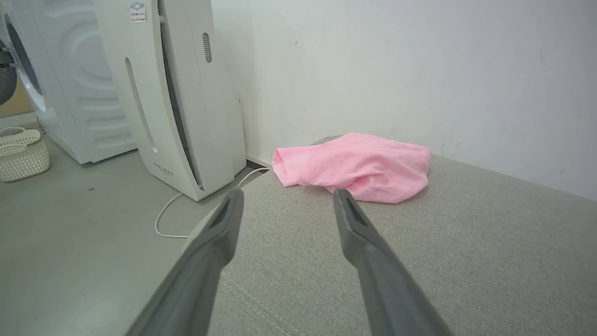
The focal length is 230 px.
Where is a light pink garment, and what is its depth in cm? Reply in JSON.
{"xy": [365, 164], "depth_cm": 33.3}
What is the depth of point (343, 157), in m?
0.341
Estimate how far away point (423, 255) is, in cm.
26.0
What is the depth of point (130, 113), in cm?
90.4
